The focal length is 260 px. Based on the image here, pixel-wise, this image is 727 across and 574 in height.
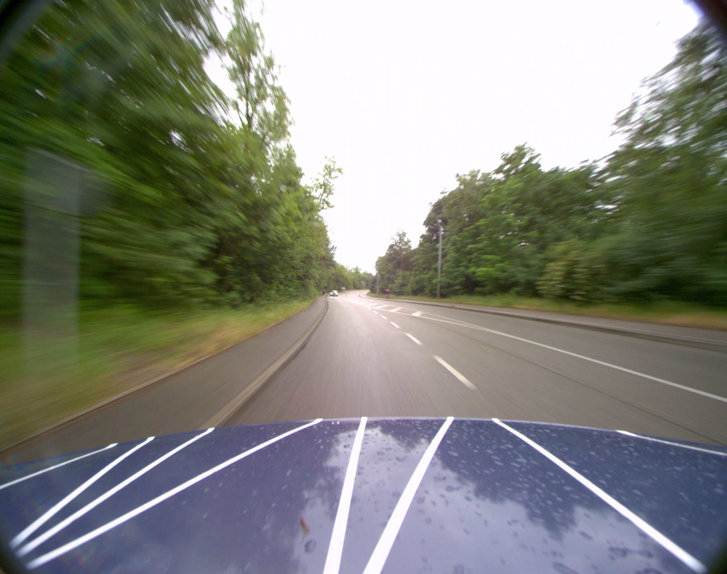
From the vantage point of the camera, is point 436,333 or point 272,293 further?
point 272,293

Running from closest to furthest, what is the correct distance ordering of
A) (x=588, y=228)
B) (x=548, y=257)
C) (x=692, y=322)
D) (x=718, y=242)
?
(x=692, y=322), (x=718, y=242), (x=548, y=257), (x=588, y=228)

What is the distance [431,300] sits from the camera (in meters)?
30.5

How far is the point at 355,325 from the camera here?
37.4ft

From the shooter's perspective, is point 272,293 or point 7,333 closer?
point 7,333

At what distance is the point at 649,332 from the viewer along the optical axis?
7.67 metres

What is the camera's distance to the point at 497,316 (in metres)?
13.3

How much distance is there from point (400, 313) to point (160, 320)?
474 inches

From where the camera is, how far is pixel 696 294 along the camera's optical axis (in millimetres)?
9461

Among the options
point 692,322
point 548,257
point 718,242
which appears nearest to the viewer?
point 692,322

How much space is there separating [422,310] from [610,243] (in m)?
10.3

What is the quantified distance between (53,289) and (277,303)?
856cm

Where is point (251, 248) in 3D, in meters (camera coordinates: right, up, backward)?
(-4.28, 1.57, -9.62)

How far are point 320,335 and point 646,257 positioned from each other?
13.5 m

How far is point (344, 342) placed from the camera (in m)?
7.83

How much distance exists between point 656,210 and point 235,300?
18.6m

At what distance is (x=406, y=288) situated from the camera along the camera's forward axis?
4553 cm

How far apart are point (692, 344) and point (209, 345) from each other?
36.4 ft

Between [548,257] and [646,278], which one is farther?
[548,257]

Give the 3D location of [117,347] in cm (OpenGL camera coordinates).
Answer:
(-444, -103, -458)

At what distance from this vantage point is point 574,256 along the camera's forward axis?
43.6 ft

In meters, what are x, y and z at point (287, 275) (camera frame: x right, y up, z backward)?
(-5.48, 1.00, -18.07)

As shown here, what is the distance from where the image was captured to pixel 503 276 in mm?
19139
